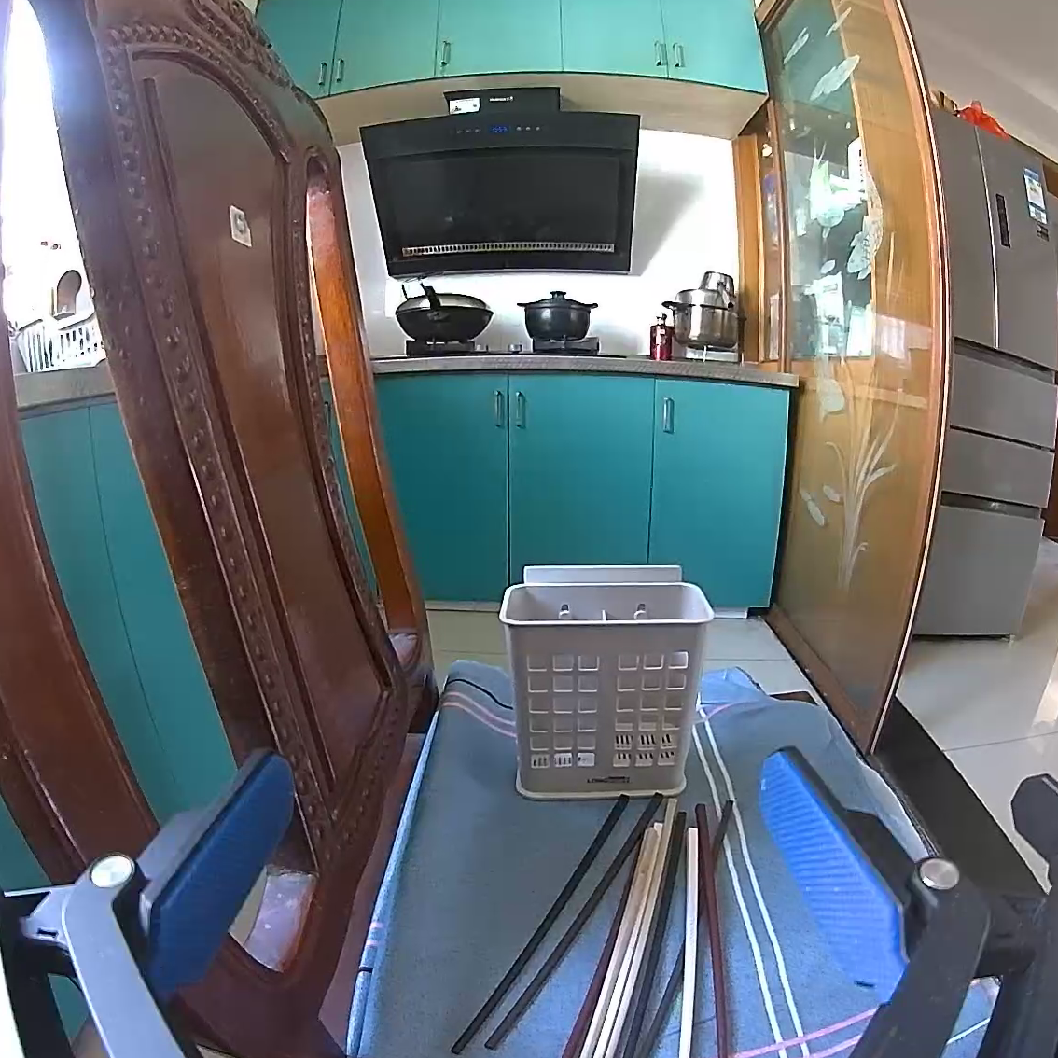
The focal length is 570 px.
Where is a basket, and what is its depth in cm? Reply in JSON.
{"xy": [605, 692], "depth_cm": 40.7}
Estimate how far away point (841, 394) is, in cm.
124.1
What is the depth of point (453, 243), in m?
1.748
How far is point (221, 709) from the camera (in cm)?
24.0
